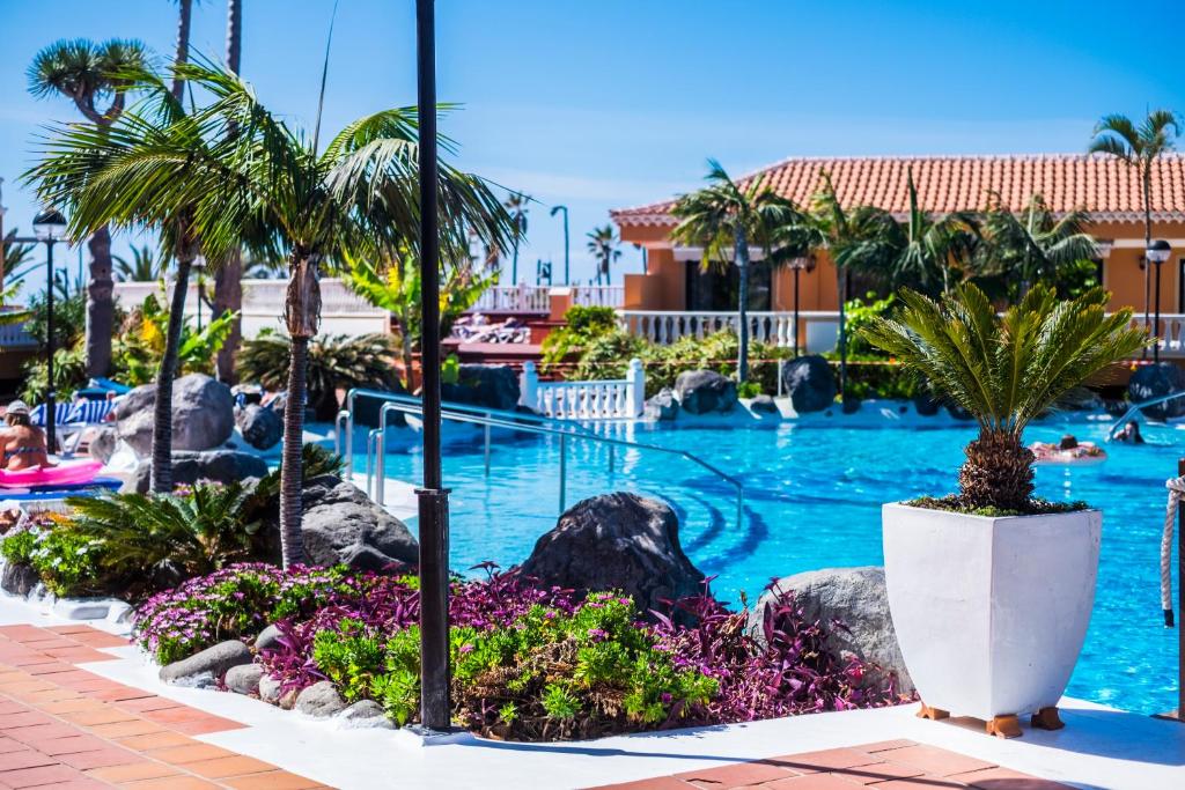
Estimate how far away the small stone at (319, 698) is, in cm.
752.0
